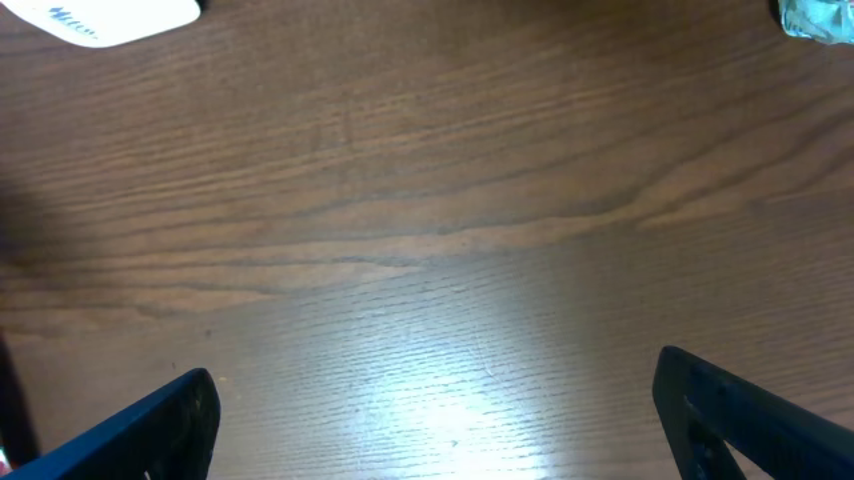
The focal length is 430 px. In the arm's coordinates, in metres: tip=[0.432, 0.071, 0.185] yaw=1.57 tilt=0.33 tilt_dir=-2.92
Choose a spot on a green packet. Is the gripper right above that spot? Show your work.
Green packet: at (817, 24)
Where the gripper would land: (447, 261)
Gap right in the image ≈ 0.201 m
Gap up in the image ≈ 0.136 m
Image right, in the arm's axes = (cos(yaw), sin(yaw)) = (cos(1.57), sin(1.57)) = (0.001, 1.000)
Image up, in the arm's axes = (-sin(yaw), cos(yaw)) = (-1.000, 0.001)
Move = gap right · image right + gap up · image up = 0.201 · (0.001, 1.000) + 0.136 · (-1.000, 0.001) = (-0.136, 0.201) m
New position = tip + move = (0.432, 0.071) + (-0.136, 0.201) = (0.296, 0.272) m
Length of the move = √((-0.136)² + 0.201²) = 0.243 m
Lined up (within 0.02 m)? 0.243 ≥ 0.02, so no
